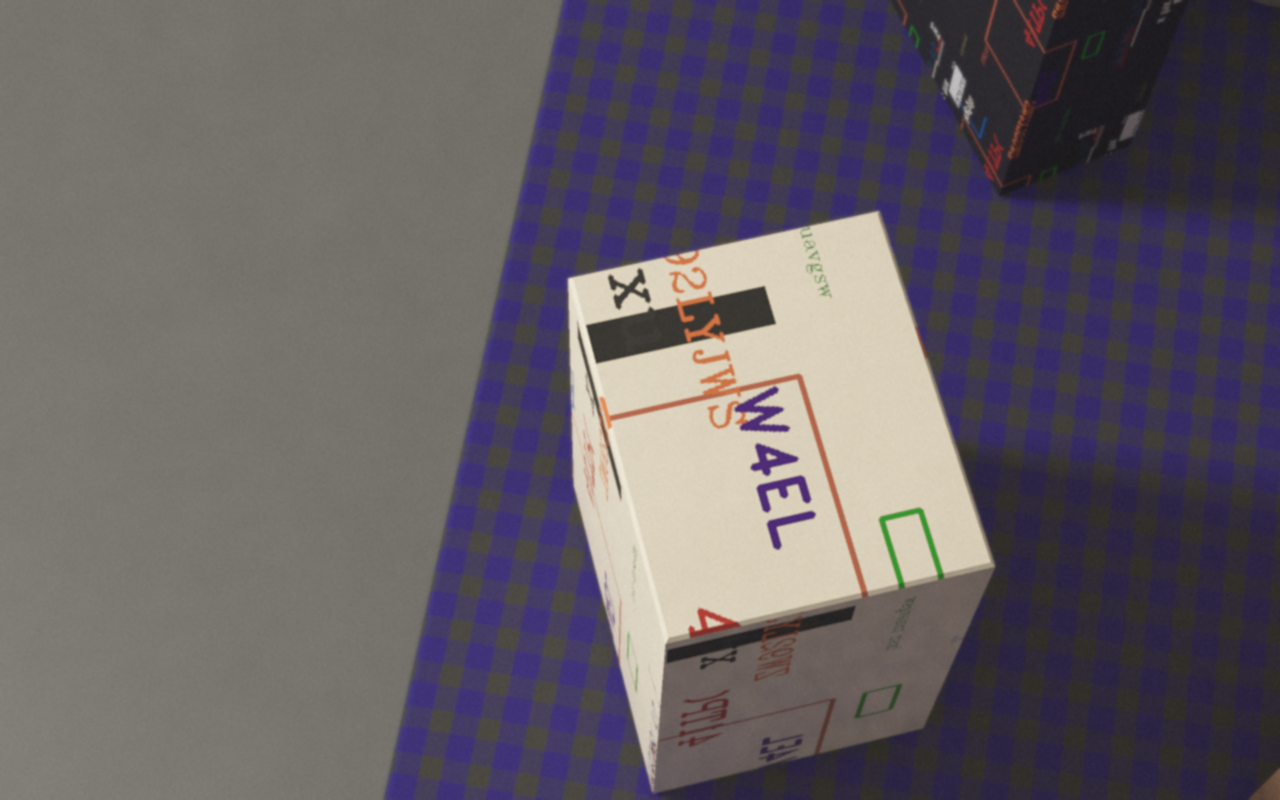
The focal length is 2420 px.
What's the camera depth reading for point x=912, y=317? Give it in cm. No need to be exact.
48cm.
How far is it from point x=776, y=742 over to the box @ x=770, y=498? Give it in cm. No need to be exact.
10cm.
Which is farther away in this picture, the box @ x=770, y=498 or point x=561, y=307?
Point x=561, y=307.
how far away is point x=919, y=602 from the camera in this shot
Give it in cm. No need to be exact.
47cm.
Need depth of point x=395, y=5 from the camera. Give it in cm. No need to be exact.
162cm.
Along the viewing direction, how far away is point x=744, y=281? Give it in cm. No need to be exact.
48cm.
